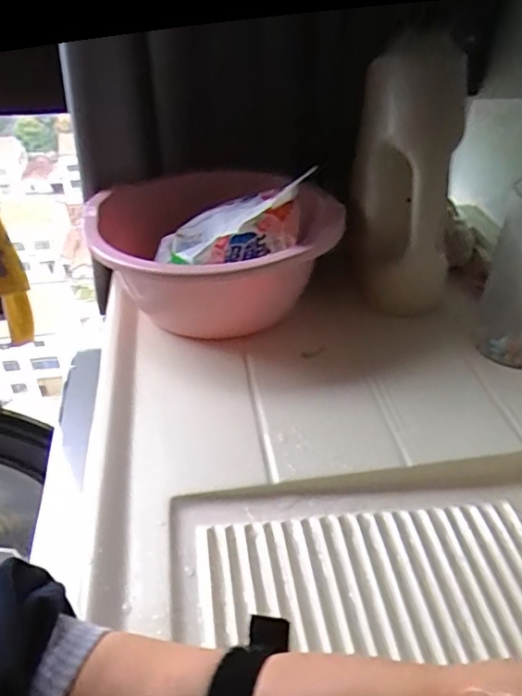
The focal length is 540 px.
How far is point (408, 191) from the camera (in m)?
0.611
